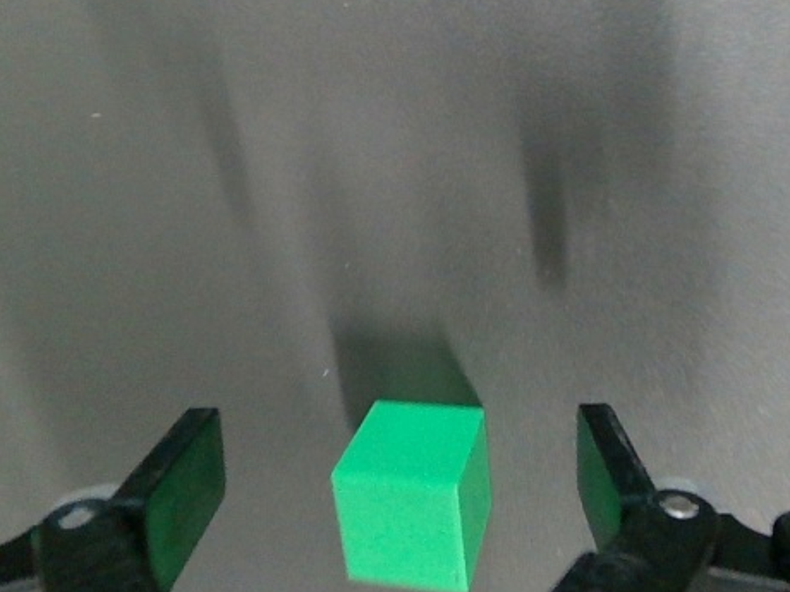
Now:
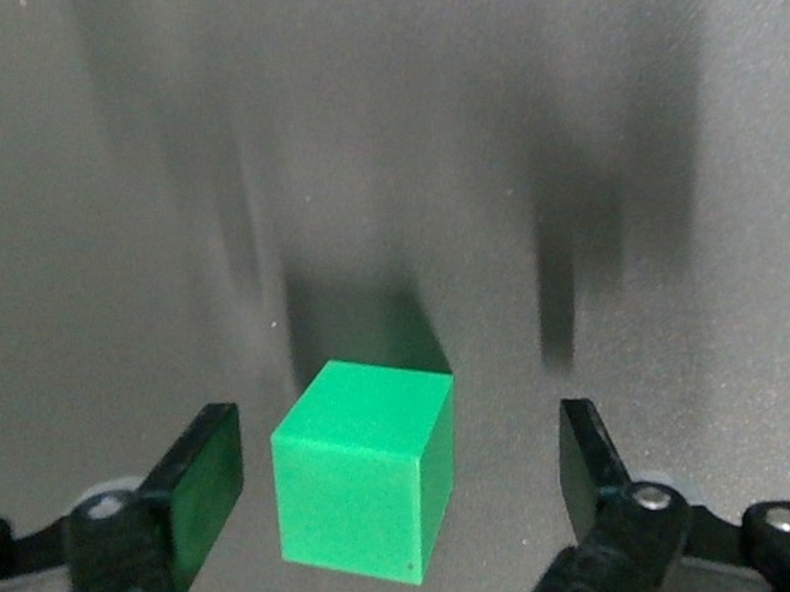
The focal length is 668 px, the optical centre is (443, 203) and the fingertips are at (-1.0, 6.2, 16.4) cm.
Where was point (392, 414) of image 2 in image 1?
[432, 447]
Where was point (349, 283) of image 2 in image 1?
[388, 334]
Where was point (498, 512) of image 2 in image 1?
[533, 526]
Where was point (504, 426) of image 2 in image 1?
[532, 448]
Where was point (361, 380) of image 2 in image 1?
[403, 418]
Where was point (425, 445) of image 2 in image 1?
[461, 473]
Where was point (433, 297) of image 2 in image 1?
[461, 340]
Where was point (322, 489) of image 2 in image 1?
[376, 518]
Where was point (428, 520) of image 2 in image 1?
[470, 539]
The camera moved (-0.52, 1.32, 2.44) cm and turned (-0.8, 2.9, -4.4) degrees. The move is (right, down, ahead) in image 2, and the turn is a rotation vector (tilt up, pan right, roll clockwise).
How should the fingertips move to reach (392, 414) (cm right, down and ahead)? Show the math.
In image 1: (432, 447)
Lens distortion: small
With the camera's turn undone = (432, 447) rotated by (0.8, -2.9, 4.4) degrees = (380, 434)
Parallax in y = 434 - 414 = 20 px
Pixels from centre = 434 - 203 = 231 px
Depth = (focal length · move down - pixels from centre · move ahead) / parallax = (668 · 1.32 - 231 · 2.44) / 20 = (881.76 - 563.64) / 20 = 318.12 / 20 = 15.9 cm
Right of the camera = (x - centre x) · depth / focal length = (392 - 443) · 15.9 / 668 = -1.2 cm
Down from the camera = (y - centre y) · depth / focal length = (414 - 203) · 15.9 / 668 = 5.0 cm
From the fingertips = (right, down, depth) - fingertips = (-1.2, 5.0, 15.9) - (-1.0, 6.2, 16.4) = (-0.2, -1.2, -0.5) cm
Between the fingers? maybe
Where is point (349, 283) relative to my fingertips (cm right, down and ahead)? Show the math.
In image 1: (388, 334)
Lens distortion: small
With the camera's turn undone = (388, 334) rotated by (0.8, -2.9, 4.4) degrees = (344, 319)
Parallax in y = 319 - 283 = 36 px
Pixels from centre = 319 - 203 = 116 px
Depth = (focal length · move down - pixels from centre · move ahead) / parallax = (668 · 1.32 - 116 · 2.44) / 36 = (881.76 - 283.04) / 36 = 598.72 / 36 = 16.6 cm
Right of the camera = (x - centre x) · depth / focal length = (349 - 443) · 16.6 / 668 = -2.3 cm
Down from the camera = (y - centre y) · depth / focal length = (283 - 203) · 16.6 / 668 = 2.0 cm
From the fingertips = (right, down, depth) - fingertips = (-2.3, 2.0, 16.6) - (-1.0, 6.2, 16.4) = (-1.3, -4.2, 0.2) cm
Between the fingers? no
